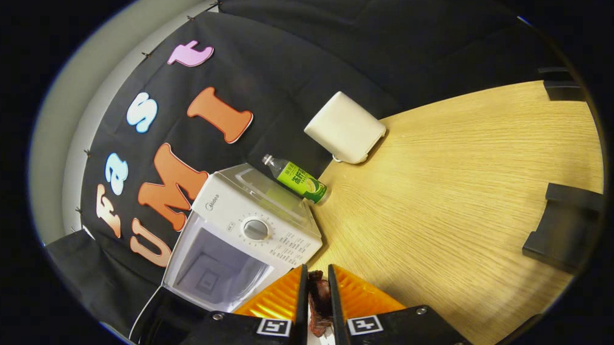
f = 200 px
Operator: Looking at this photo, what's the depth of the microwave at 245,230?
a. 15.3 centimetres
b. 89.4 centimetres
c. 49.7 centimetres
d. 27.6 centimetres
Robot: d.
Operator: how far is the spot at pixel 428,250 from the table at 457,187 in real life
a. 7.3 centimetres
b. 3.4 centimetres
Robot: a.
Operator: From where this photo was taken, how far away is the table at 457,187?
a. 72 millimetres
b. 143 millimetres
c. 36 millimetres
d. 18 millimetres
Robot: b.
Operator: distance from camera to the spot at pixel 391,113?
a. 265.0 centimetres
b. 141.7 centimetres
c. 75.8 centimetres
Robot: c.
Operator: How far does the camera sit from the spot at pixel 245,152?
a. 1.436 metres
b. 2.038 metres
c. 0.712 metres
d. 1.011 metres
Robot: c.
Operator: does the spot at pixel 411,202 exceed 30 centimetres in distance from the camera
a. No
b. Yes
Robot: a.
